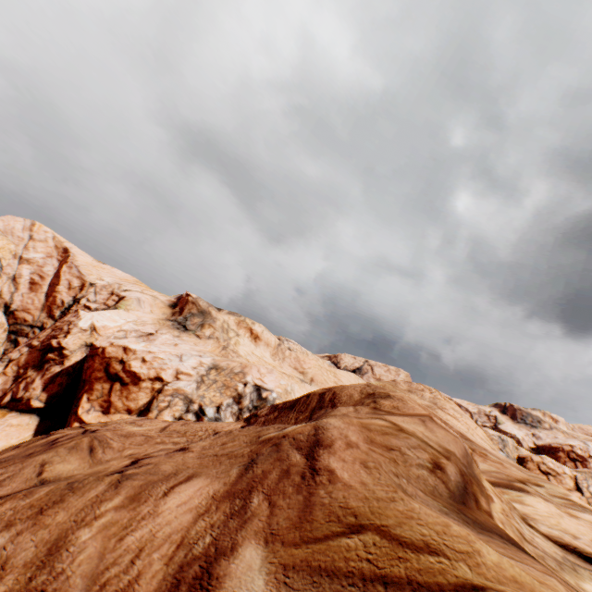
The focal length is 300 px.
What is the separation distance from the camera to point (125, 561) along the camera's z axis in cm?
399

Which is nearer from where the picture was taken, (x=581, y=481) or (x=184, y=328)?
(x=184, y=328)

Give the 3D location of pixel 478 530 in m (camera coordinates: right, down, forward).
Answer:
(2.97, 3.81, 4.80)

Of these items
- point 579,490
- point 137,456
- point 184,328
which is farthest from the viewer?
point 579,490

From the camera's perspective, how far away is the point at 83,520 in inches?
173

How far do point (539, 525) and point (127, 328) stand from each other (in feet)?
110

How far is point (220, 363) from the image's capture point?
27.3 meters

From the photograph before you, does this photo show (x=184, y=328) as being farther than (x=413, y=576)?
Yes

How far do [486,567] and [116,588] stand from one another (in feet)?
14.9

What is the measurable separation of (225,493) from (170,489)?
37.8 inches

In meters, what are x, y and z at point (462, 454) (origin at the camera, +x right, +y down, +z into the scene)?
(4.13, 3.95, 7.37)

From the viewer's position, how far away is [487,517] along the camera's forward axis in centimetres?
565

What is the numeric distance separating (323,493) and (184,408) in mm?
20720

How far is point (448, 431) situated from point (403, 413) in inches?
50.8

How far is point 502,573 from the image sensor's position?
137 inches

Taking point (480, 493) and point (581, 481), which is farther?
point (581, 481)

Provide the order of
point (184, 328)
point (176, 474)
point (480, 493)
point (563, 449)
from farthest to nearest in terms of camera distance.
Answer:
point (563, 449) → point (184, 328) → point (480, 493) → point (176, 474)

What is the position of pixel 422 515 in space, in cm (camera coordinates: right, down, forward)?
(177, 307, 414)

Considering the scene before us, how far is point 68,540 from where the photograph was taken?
4156 millimetres

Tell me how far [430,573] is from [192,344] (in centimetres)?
3191

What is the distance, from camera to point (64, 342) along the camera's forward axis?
85.2 feet

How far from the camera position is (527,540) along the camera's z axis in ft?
19.0

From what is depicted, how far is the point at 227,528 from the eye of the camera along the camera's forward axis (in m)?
4.55
